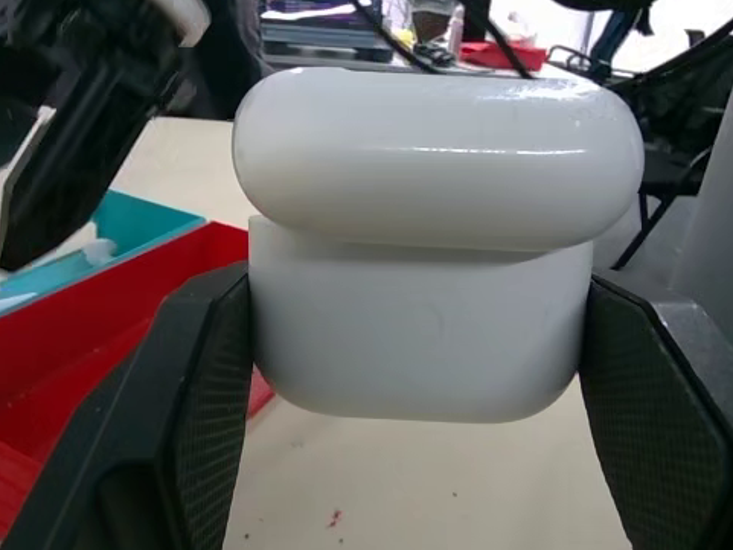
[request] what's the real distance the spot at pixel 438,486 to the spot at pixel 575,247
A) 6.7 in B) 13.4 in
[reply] A
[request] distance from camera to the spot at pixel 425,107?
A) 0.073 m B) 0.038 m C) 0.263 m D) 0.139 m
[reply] A
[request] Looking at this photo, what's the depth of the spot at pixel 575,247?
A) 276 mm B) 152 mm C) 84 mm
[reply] C
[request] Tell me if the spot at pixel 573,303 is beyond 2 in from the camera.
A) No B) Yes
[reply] B
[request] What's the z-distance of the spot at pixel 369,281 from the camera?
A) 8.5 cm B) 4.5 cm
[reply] A
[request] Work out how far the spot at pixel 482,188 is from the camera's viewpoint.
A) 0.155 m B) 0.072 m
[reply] B
